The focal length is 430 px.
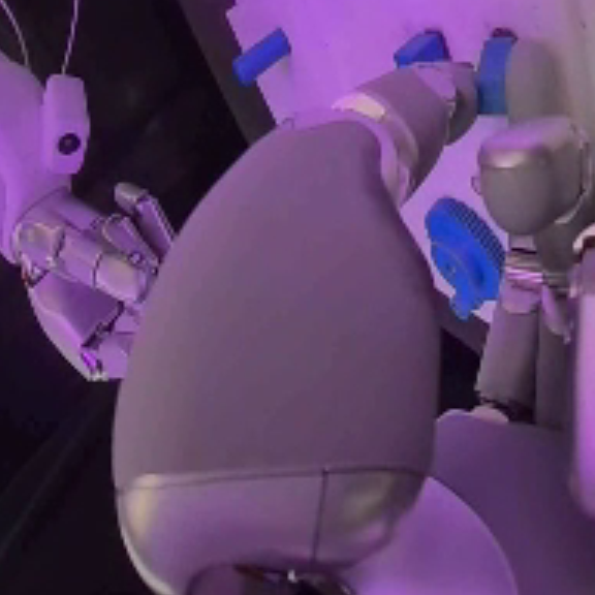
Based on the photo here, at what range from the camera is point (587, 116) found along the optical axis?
10.9 centimetres

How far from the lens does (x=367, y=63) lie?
0.215 metres

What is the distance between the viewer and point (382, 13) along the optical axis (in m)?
0.174

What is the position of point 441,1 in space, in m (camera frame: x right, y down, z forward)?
(0.049, -0.088, 0.132)

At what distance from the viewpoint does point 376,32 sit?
188 millimetres

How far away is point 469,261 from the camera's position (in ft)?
0.741

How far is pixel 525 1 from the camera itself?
0.101m

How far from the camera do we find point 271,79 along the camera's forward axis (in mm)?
342

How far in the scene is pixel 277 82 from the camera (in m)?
0.333

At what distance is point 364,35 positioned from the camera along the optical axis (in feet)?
0.658
